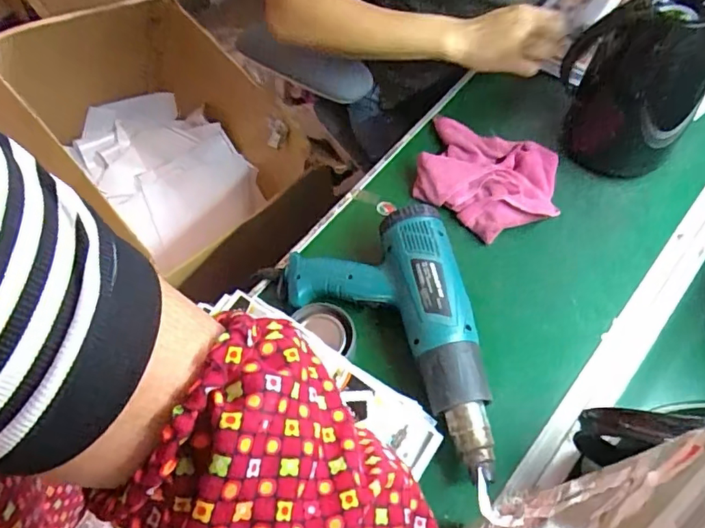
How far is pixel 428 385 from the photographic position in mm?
499

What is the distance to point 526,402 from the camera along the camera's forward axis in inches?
22.77

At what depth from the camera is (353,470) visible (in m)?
0.228

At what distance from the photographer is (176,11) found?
4.117ft

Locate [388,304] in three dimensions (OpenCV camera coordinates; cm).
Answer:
(3.8, 4.3, 56.5)

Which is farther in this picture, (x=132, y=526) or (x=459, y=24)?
(x=459, y=24)

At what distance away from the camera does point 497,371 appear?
58.9 cm

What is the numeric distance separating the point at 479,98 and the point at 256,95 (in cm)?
61.4

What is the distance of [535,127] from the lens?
78.0cm

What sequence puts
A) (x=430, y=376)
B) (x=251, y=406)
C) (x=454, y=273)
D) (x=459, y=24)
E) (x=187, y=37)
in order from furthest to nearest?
(x=187, y=37) > (x=459, y=24) > (x=454, y=273) > (x=430, y=376) > (x=251, y=406)

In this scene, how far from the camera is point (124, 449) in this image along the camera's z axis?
19.5cm

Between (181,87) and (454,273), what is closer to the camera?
(454,273)

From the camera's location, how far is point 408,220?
56.4 cm

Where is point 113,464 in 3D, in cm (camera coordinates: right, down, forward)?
(-8.8, 7.4, 19.8)

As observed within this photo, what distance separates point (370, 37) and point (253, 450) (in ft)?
1.959

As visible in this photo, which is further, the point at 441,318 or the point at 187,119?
the point at 187,119

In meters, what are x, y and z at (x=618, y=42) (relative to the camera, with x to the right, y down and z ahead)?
(0.291, -0.242, 0.588)

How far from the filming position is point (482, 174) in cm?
63.8

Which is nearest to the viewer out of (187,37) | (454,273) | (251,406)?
(251,406)

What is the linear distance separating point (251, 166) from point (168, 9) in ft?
1.324

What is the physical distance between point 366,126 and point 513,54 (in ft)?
1.296

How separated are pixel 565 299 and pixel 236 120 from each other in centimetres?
93.5

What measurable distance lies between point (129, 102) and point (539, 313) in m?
1.240
